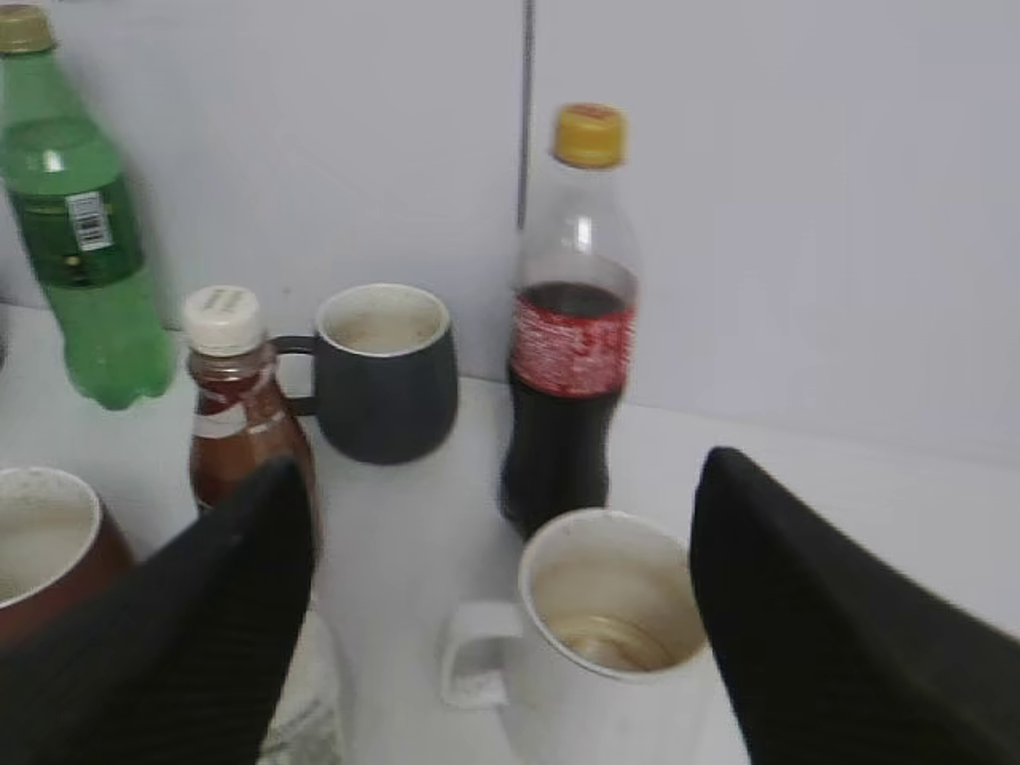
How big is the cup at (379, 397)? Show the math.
Real span ≈ 10.8 cm
Edges: (351, 288), (397, 462)
Span in pixels = √((397 - 351)² + (462 - 288)²) = 180 px
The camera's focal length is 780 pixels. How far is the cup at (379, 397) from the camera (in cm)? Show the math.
Distance = focal length · real span / span in pixels = 780 · 10.8 / 180 = 46.8 cm
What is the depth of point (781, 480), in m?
0.45
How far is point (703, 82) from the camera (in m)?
0.40
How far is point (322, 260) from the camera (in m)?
0.53
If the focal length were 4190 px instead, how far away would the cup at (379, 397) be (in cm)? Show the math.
Distance = focal length · real span / span in pixels = 4190 · 10.8 / 180 = 251.4 cm
